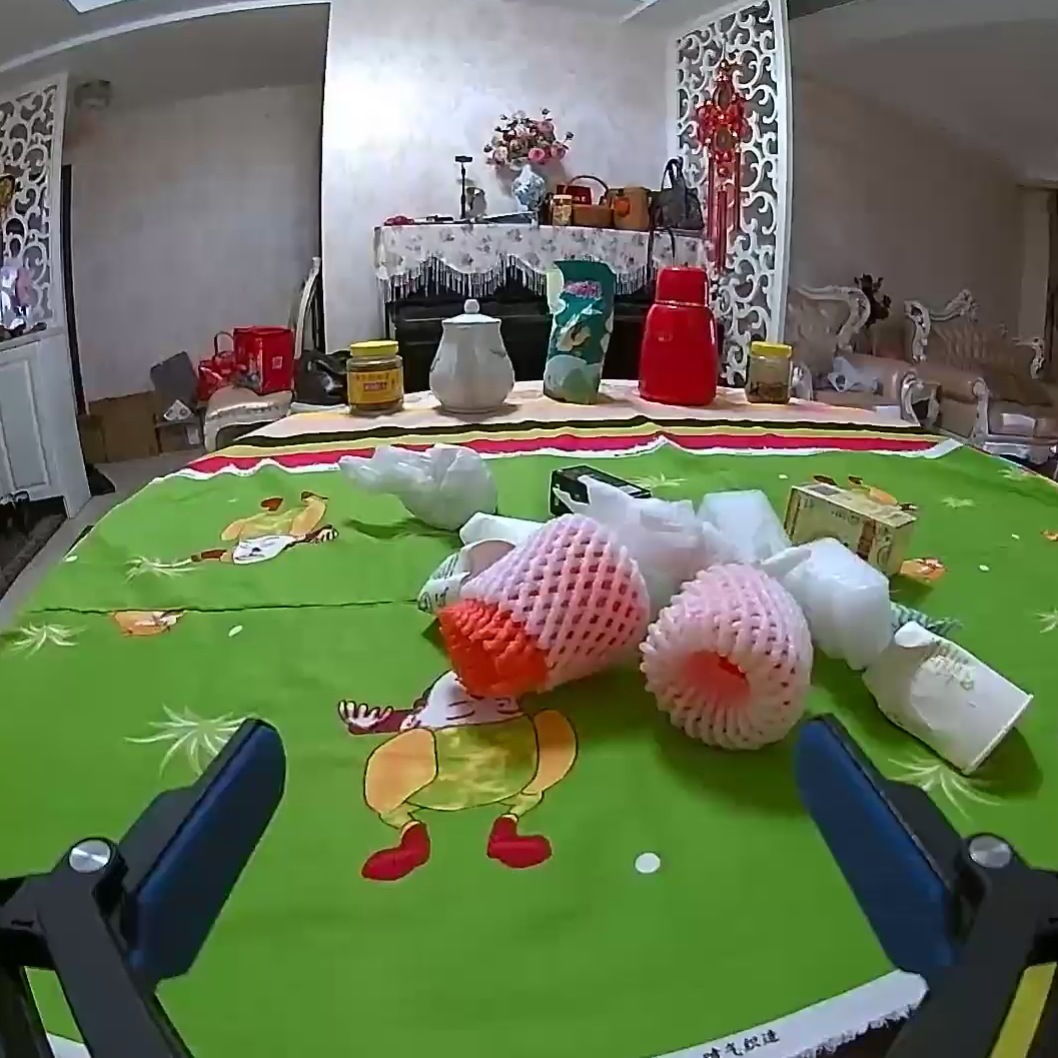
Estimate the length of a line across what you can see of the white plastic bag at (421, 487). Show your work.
Actual size ~ 11.4 cm
Edges: (361, 487), (495, 487)
Size in the image = 495 - 361 = 134 px
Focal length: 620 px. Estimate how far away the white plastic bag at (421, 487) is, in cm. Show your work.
Depth = focal length * actual size / size in the image = 620 * 11.4 / 134 = 52.7 cm
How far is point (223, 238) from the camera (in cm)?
315.0
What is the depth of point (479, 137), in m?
2.448
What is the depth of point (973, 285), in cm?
363.3
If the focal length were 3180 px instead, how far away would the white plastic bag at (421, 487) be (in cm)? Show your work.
Depth = focal length * actual size / size in the image = 3180 * 11.4 / 134 = 270.5 cm
